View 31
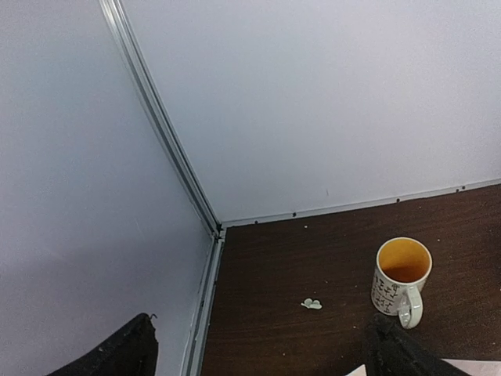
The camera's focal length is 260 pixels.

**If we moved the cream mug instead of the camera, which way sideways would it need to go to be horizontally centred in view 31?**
left

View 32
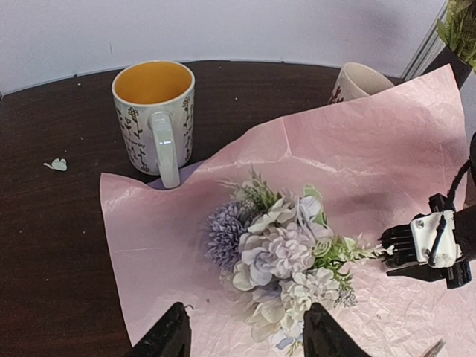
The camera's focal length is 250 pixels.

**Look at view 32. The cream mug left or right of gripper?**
left

